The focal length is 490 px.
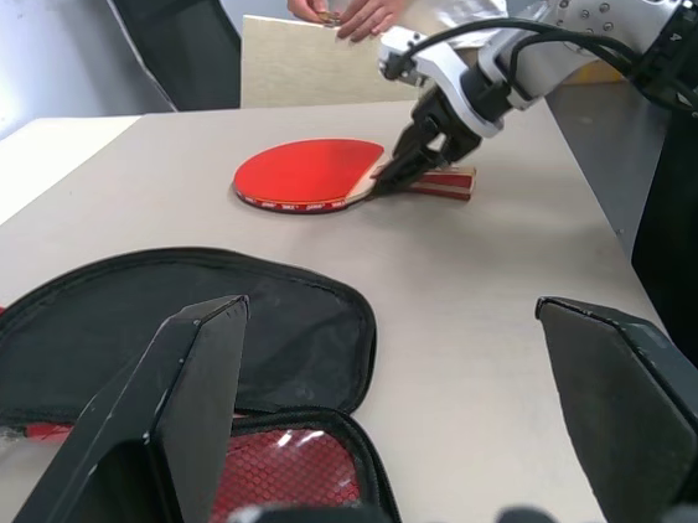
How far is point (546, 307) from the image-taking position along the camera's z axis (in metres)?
0.102

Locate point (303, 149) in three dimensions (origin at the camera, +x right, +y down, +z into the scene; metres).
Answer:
(-0.054, -0.133, 0.586)

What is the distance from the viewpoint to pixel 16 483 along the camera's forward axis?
0.875ft

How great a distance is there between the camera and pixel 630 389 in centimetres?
7.0

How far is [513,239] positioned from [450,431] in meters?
0.191

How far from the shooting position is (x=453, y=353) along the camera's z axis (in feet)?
1.013

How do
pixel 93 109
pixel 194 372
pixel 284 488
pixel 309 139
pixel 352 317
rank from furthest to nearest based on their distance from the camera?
pixel 93 109 > pixel 309 139 > pixel 352 317 > pixel 284 488 > pixel 194 372

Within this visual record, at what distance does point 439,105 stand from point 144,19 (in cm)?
80.7

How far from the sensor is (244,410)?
0.282 m

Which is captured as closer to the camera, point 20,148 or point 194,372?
point 194,372

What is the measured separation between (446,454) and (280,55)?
775 millimetres

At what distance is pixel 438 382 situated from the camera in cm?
29.2

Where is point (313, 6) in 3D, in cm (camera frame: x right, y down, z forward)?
(-6.0, -43.2, 83.4)

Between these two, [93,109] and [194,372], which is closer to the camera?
[194,372]

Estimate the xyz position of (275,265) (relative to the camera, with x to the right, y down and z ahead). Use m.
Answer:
(-0.057, 0.003, 0.387)

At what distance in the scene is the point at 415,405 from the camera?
0.280 meters

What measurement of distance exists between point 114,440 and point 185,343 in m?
0.017

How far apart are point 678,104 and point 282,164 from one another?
0.379 m

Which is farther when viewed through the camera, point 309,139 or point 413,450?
point 309,139

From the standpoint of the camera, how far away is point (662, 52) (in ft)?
0.967

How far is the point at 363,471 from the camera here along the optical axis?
0.785ft

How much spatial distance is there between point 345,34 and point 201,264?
57.7 centimetres

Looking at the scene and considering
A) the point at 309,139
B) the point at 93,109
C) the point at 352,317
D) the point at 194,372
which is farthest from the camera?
the point at 93,109
